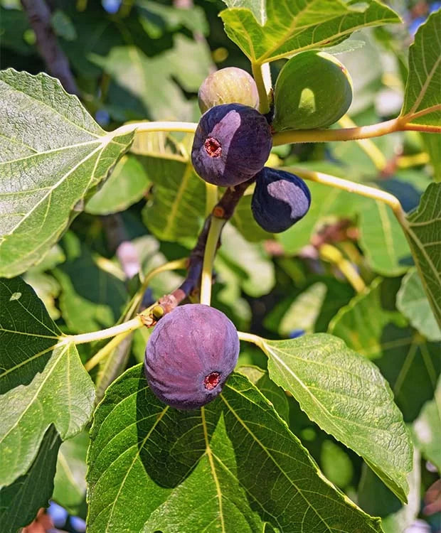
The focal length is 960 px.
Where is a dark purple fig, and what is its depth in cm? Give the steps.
Location: (190, 355)
Endpoints: (168, 404), (213, 308)
Apparent size = sqrt((213 - 168)^2 + (404 - 308)^2) = 106 px
True size ≈ 4.8 cm
Distance = focal length * true size / apparent size = 960 * 4.8 / 106 = 43.5 cm
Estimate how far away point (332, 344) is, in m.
0.503
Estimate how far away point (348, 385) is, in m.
0.488
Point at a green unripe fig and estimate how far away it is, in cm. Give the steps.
Location: (311, 92)
Endpoints: (274, 129), (340, 62)
Apparent size = sqrt((340 - 274)^2 + (129 - 62)^2) = 94 px
True size ≈ 4.4 cm
Distance = focal length * true size / apparent size = 960 * 4.4 / 94 = 44.9 cm
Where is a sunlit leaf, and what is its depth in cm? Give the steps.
Location: (346, 401)
Endpoints: (264, 339), (410, 468)
Apparent size = sqrt((410 - 264)^2 + (468 - 339)^2) = 195 px
True size ≈ 9.8 cm
Distance = focal length * true size / apparent size = 960 * 9.8 / 195 = 48.2 cm
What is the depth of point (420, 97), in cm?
47.2
